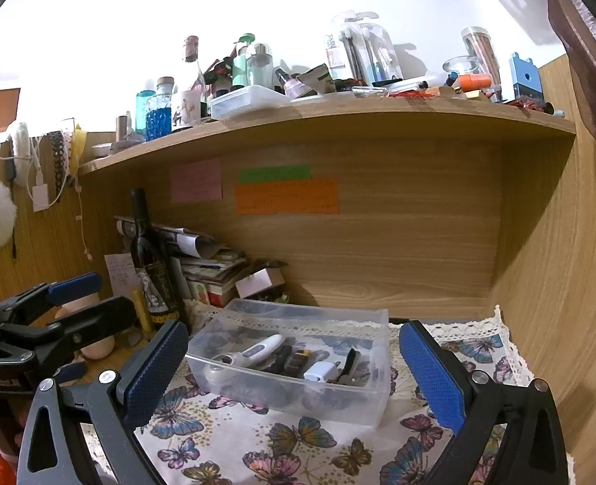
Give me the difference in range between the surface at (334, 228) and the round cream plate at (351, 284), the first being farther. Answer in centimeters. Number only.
not in frame

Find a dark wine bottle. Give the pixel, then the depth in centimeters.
(151, 268), 35.6 centimeters

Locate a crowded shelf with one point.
(340, 115)

